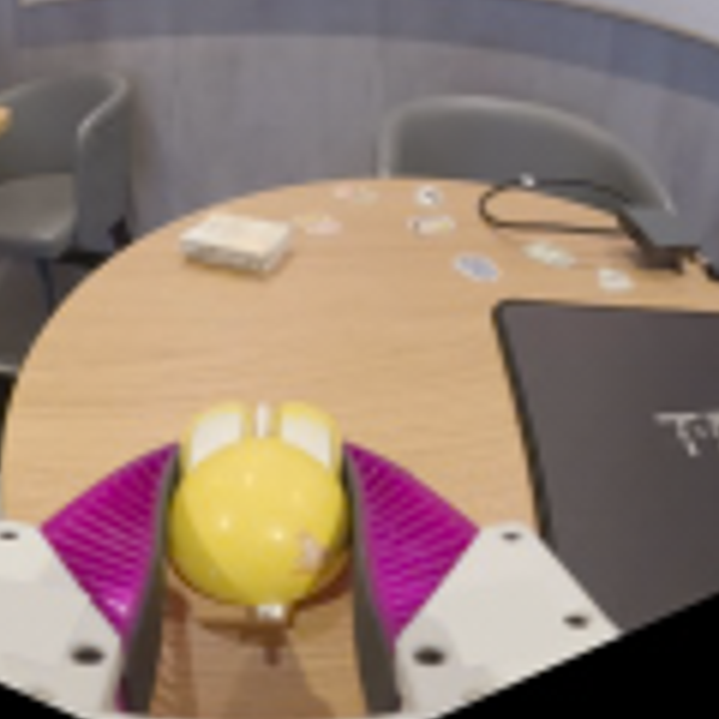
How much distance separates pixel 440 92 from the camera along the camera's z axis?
123.9cm

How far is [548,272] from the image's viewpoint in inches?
14.64

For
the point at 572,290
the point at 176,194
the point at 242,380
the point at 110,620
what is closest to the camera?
the point at 110,620

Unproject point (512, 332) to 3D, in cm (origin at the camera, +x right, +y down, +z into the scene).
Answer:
(9.0, -1.3, 29.9)

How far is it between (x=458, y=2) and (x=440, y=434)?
1.253 meters

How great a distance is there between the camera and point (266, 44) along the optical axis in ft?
4.024

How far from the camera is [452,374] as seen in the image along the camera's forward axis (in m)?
0.273

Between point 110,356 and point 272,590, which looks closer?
point 272,590

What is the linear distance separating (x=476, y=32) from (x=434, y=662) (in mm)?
1382

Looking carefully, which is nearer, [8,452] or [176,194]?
[8,452]

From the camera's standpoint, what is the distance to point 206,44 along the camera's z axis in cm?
124.6

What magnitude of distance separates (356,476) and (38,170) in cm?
181.8

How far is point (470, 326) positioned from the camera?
31.0 cm

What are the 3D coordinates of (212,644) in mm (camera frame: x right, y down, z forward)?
(-42, 96, 149)

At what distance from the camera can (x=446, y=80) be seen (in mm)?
1217

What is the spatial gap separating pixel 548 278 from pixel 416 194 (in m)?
0.173

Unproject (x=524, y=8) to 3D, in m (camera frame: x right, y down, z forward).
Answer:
(0.462, -0.836, 1.055)

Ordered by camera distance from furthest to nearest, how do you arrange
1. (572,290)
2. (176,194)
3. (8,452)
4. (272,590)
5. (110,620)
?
(176,194) > (572,290) > (8,452) > (272,590) > (110,620)

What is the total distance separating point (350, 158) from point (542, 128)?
57.4 cm

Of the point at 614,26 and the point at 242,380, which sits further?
the point at 614,26

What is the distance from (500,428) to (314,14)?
130.7 cm

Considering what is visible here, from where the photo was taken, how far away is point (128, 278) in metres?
0.325

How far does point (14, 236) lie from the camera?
112.4 cm
